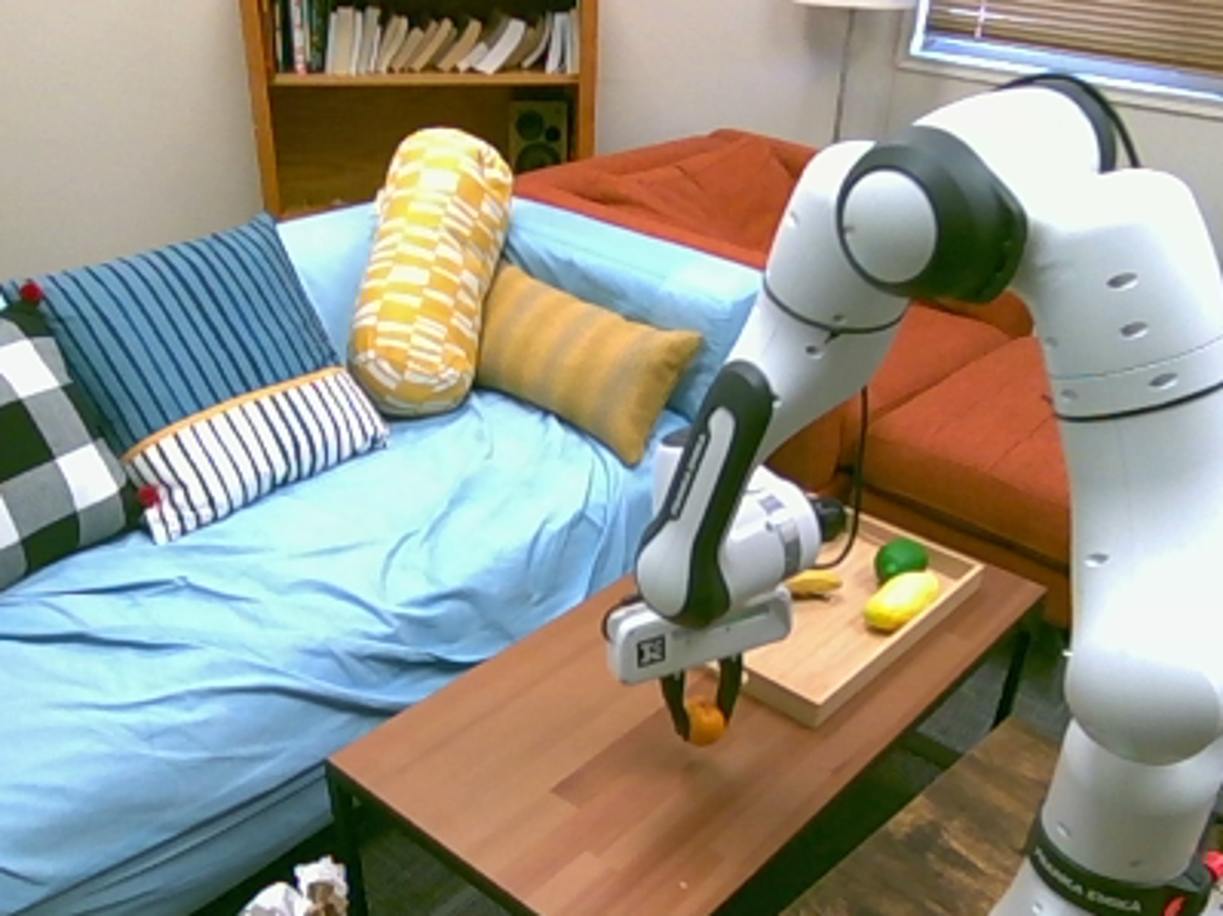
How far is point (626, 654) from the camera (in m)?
1.209
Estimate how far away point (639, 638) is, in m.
1.205
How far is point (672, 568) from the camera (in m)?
1.037
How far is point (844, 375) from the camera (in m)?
0.928
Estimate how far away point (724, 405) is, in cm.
95.2
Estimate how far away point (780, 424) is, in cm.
93.8
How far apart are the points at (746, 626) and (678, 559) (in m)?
0.241
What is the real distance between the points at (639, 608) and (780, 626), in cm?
16.0
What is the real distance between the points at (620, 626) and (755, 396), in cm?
33.7
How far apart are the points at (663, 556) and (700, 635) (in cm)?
20.7
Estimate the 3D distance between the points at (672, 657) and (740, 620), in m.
0.080
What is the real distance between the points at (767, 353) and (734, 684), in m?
0.450
